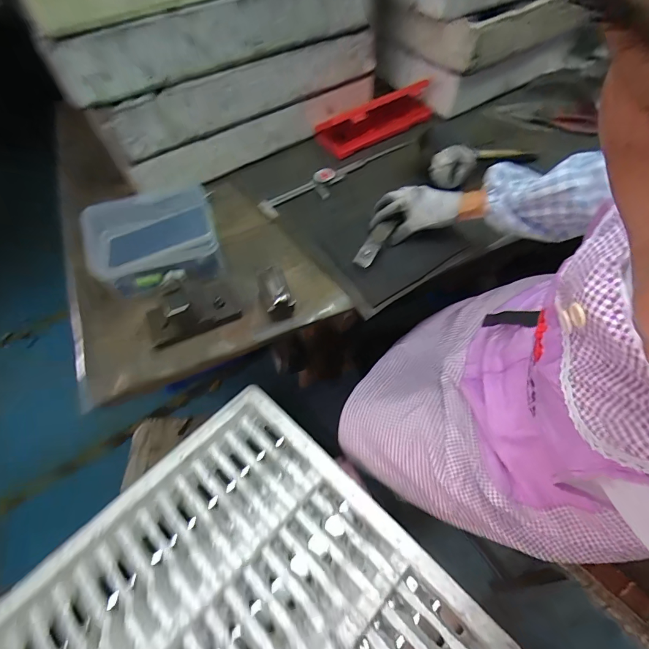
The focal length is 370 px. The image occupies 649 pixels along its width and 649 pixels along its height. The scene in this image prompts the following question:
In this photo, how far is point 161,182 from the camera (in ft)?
2.341

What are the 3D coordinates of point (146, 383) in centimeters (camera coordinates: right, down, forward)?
(-24.5, 8.1, 50.2)

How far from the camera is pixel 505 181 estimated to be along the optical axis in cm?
52.7

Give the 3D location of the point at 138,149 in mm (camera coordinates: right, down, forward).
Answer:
(-310, -291, 609)

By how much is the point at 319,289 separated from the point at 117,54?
45.5 cm

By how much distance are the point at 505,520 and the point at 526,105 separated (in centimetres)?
92.3

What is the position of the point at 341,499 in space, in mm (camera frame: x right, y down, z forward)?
(27, 278, 578)

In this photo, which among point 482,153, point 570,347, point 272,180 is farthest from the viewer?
point 272,180

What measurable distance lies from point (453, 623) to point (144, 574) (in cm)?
43.4

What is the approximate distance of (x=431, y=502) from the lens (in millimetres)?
522

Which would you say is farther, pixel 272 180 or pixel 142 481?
pixel 272 180

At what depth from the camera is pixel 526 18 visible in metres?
0.741

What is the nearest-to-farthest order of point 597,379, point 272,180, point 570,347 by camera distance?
point 597,379 < point 570,347 < point 272,180

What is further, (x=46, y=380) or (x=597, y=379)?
(x=46, y=380)

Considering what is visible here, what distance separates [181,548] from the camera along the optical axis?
54.9 centimetres

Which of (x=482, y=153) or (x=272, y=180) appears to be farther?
(x=272, y=180)

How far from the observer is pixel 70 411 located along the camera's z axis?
1.134 meters

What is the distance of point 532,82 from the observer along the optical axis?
89.8 cm

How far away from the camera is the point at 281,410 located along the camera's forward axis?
0.635m

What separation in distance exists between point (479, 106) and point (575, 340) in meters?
0.816

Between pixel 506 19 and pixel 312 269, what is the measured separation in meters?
0.646

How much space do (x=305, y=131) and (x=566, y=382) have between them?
73.4 centimetres

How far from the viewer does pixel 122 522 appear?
1.845ft
